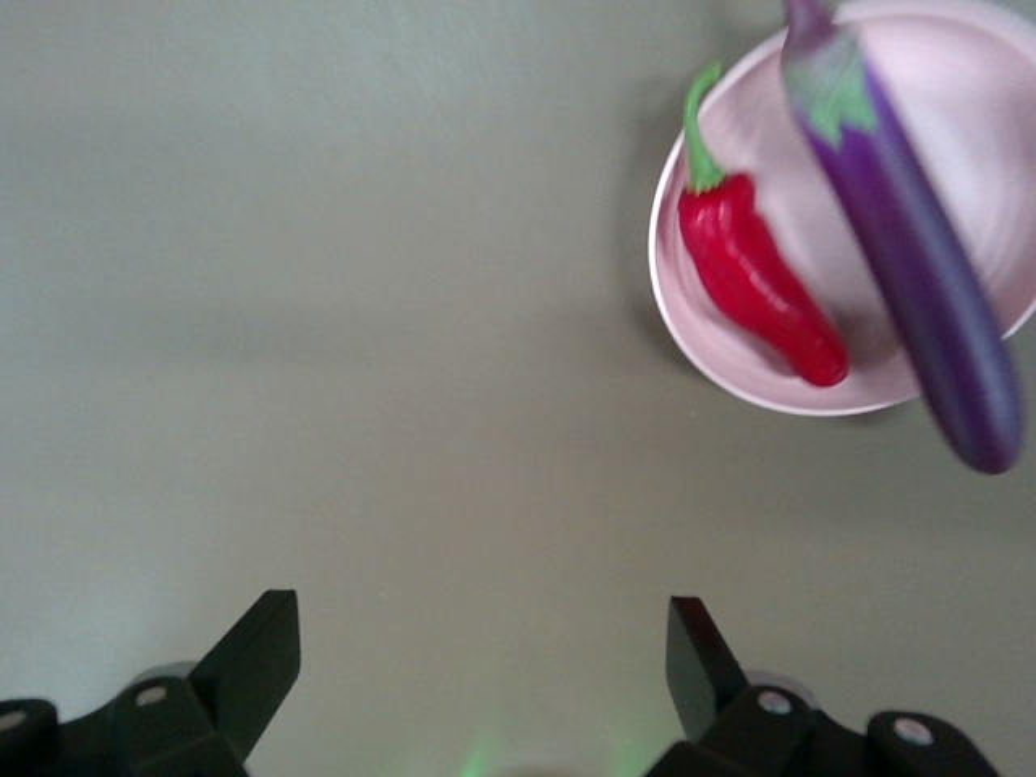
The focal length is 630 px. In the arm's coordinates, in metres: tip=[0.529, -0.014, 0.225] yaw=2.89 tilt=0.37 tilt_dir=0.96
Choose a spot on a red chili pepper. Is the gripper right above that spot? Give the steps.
Red chili pepper: pixel (747, 275)
Going straight down, the gripper lands at: (556, 335)
Gap right in the image ≈ 0.096 m
Gap up in the image ≈ 0.048 m
Image right, in the arm's axes = (cos(yaw), sin(yaw)) = (cos(2.89), sin(2.89)) = (-0.969, 0.249)
Image up, in the arm's axes = (-sin(yaw), cos(yaw)) = (-0.249, -0.969)
Move = gap right × image right + gap up × image up = 0.096 × (-0.969, 0.249) + 0.048 × (-0.249, -0.969) = (-0.105, -0.023) m
Target = tip + move = (0.529, -0.014) + (-0.105, -0.023) = (0.424, -0.037) m
Distance to move = √((-0.105)² + (-0.023)²) = 0.107 m
Lined up (within 0.02 m)? 0.107 ≥ 0.02, so no
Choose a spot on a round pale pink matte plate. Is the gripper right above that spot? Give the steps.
Round pale pink matte plate: pixel (955, 63)
Going straight down, the gripper lands at: (556, 335)
Gap right in the image ≈ 0.181 m
Gap up in the image ≈ 0.139 m
Image right, in the arm's axes = (cos(yaw), sin(yaw)) = (cos(2.89), sin(2.89)) = (-0.969, 0.249)
Image up, in the arm's axes = (-sin(yaw), cos(yaw)) = (-0.249, -0.969)
Move = gap right × image right + gap up × image up = 0.181 × (-0.969, 0.249) + 0.139 × (-0.249, -0.969) = (-0.210, -0.090) m
Target = tip + move = (0.529, -0.014) + (-0.210, -0.090) = (0.319, -0.104) m
Distance to move = √((-0.210)² + (-0.090)²) = 0.228 m
Lined up (within 0.02 m)? 0.228 ≥ 0.02, so no
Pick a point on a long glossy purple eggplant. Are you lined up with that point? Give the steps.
Long glossy purple eggplant: pixel (923, 271)
Going straight down, the gripper lands at: (556, 335)
Gap right in the image ≈ 0.166 m
Gap up in the image ≈ 0.057 m
Image right, in the arm's axes = (cos(yaw), sin(yaw)) = (cos(2.89), sin(2.89)) = (-0.969, 0.249)
Image up, in the arm's axes = (-sin(yaw), cos(yaw)) = (-0.249, -0.969)
Move = gap right × image right + gap up × image up = 0.166 × (-0.969, 0.249) + 0.057 × (-0.249, -0.969) = (-0.175, -0.014) m
Target = tip + move = (0.529, -0.014) + (-0.175, -0.014) = (0.354, -0.028) m
Distance to move = √((-0.175)² + (-0.014)²) = 0.176 m
Lined up (within 0.02 m)? 0.176 ≥ 0.02, so no
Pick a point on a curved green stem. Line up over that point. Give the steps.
Curved green stem: pixel (706, 174)
Going straight down, the gripper lands at: (556, 335)
Gap right in the image ≈ 0.074 m
Gap up in the image ≈ 0.095 m
Image right, in the arm's axes = (cos(yaw), sin(yaw)) = (cos(2.89), sin(2.89)) = (-0.969, 0.249)
Image up, in the arm's axes = (-sin(yaw), cos(yaw)) = (-0.249, -0.969)
Move = gap right × image right + gap up × image up = 0.074 × (-0.969, 0.249) + 0.095 × (-0.249, -0.969) = (-0.095, -0.074) m
Target = tip + move = (0.529, -0.014) + (-0.095, -0.074) = (0.434, -0.088) m
Distance to move = √((-0.095)² + (-0.074)²) = 0.120 m
Lined up before the move (within 0.02 m)? 0.120 ≥ 0.02, so no
